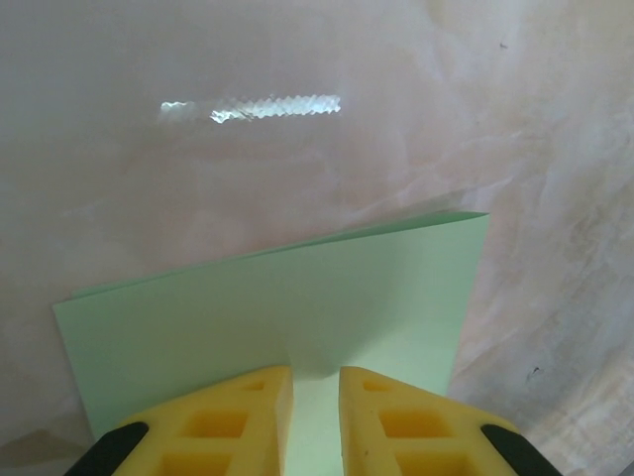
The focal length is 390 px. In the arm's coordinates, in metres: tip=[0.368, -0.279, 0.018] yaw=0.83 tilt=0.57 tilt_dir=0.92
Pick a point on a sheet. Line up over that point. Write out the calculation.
Sheet: at (297, 297)
Where the gripper would land: (306, 375)
Gap right in the picture ≈ -0.002 m
Gap up in the picture ≈ 0.023 m
Picture right, in the arm's axes = (cos(yaw), sin(yaw)) = (cos(0.83), sin(0.83)) = (0.675, 0.738)
Picture up, in the arm's axes = (-sin(yaw), cos(yaw)) = (-0.738, 0.675)
Move = gap right × picture right + gap up × picture up = -0.002 × (0.675, 0.738) + 0.023 × (-0.738, 0.675) = (-0.018, 0.014) m
New position = tip + move = (0.368, -0.279) + (-0.018, 0.014) = (0.350, -0.265) m
Length of the move = √((-0.018)² + 0.014²) = 0.023 m
Already lined up (within 0.02 m)? 0.023 ≥ 0.02, so no
